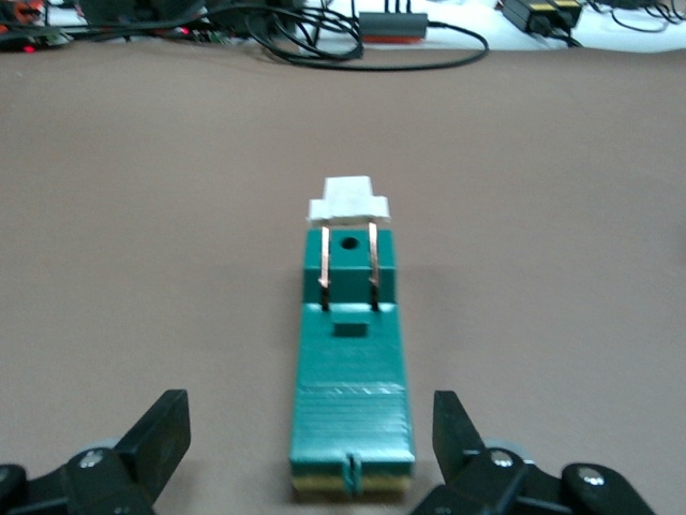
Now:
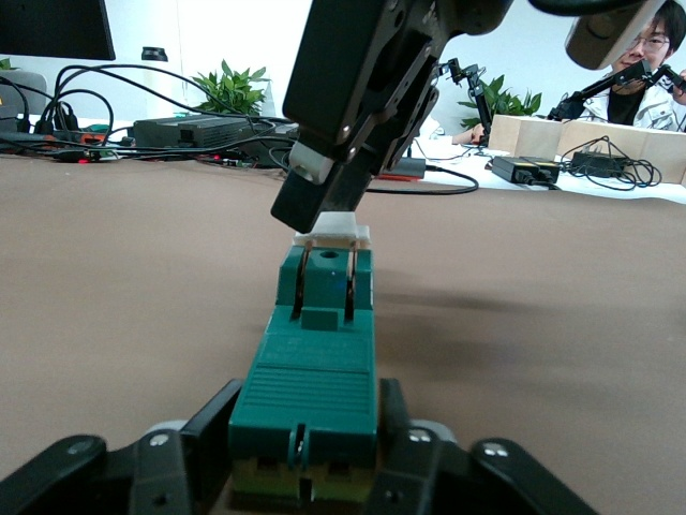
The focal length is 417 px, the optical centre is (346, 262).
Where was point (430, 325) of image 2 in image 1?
[442, 274]
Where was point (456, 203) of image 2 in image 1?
[464, 81]
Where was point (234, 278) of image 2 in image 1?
[240, 227]
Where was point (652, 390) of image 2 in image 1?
[648, 337]
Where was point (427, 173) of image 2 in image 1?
[429, 30]
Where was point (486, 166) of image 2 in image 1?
[496, 5]
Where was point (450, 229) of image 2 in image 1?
[458, 126]
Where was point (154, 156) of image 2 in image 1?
[111, 35]
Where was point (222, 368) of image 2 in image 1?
[251, 350]
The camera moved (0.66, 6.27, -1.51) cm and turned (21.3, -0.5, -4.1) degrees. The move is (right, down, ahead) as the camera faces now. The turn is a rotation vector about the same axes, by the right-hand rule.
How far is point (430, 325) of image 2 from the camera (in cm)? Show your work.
Same point in image 1: (442, 274)
Lens distortion: small
Without the rotation = (442, 274) rotated by (-21.3, 0.5, 4.1) degrees = (447, 447)
Parallax in y = 447 − 325 = 122 px
Pixels from centre = 447 − 262 = 185 px
Depth = (focal length × move down − pixels from centre × move ahead) ÷ parallax = (417 × 6.27 − 185 × (-1.51)) ÷ 122 = (2614.59 − (-279.35)) ÷ 122 = 2893.94 ÷ 122 = 23.7 cm
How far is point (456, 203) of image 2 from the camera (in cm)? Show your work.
Same point in image 1: (464, 81)
Lens distortion: small
Without the rotation = (464, 81) rotated by (-21.3, 0.5, 4.1) degrees = (465, 254)
Parallax in y = 254 − 203 = 51 px
Pixels from centre = 254 − 262 = -8 px
Depth = (focal length × move down − pixels from centre × move ahead) ÷ parallax = (417 × 6.27 − (-8) × (-1.51)) ÷ 51 = (2614.59 − 12.08) ÷ 51 = 2602.51 ÷ 51 = 51.0 cm
